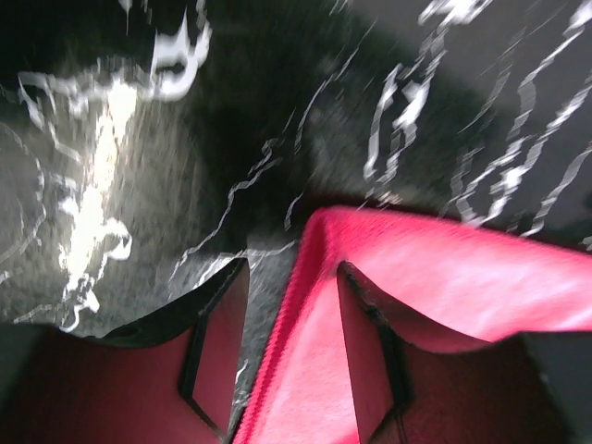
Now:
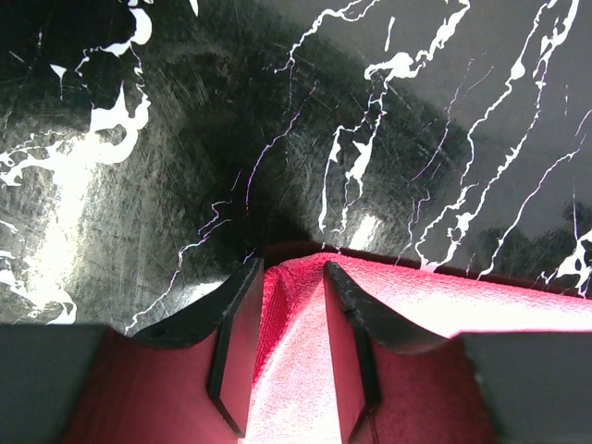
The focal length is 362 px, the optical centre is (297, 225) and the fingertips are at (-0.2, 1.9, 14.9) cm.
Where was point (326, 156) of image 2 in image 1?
[376, 103]
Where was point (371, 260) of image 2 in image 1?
[416, 211]
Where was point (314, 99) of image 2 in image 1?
[367, 42]
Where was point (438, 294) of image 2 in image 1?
[483, 250]
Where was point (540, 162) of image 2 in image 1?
out of view
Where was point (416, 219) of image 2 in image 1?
[468, 170]
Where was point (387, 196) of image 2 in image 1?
[437, 145]
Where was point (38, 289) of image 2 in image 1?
[99, 220]
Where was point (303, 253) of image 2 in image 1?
[347, 201]
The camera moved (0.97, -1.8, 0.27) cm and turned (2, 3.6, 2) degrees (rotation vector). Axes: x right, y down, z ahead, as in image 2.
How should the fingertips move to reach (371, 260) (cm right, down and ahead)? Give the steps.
In image 1: (416, 211)
Lens distortion: small
Without the rotation = (416, 211) rotated by (-2, -3.6, -2) degrees = (391, 220)
Disparity in y = 220 - 260 = -40 px
Pixels from centre = 220 - 225 = -5 px
Depth = (focal length · move down - pixels from centre · move ahead) / disparity = (362 · (-1.8) - (-5) · 0.27) / (-40) = (-651.6 - (-1.35)) / (-40) = -650.25 / (-40) = 16.3 cm
Right of the camera = (x - centre x) · depth / focal length = (371 - 297) · 16.3 / 362 = 3.3 cm
Down from the camera = (y - centre y) · depth / focal length = (260 - 225) · 16.3 / 362 = 1.6 cm
From the fingertips = (right, down, depth) - fingertips = (3.3, 1.6, 16.3) - (-0.2, 1.9, 14.9) = (3.5, -0.3, 1.4) cm
Would the fingertips close on that exact spot? maybe
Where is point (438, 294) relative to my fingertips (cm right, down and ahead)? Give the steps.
In image 1: (483, 250)
Lens distortion: small
Without the rotation = (483, 250) rotated by (-2, -3.6, -2) degrees = (457, 256)
Disparity in y = 256 - 294 = -38 px
Pixels from centre = 256 - 225 = 31 px
Depth = (focal length · move down - pixels from centre · move ahead) / disparity = (362 · (-1.8) - 31 · 0.27) / (-38) = (-651.6 - 8.37) / (-38) = -659.97 / (-38) = 17.4 cm
Right of the camera = (x - centre x) · depth / focal length = (438 - 297) · 17.4 / 362 = 6.8 cm
Down from the camera = (y - centre y) · depth / focal length = (294 - 225) · 17.4 / 362 = 3.3 cm
From the fingertips = (right, down, depth) - fingertips = (6.8, 3.3, 17.4) - (-0.2, 1.9, 14.9) = (7.0, 1.4, 2.5) cm
Would the fingertips close on that exact spot? no
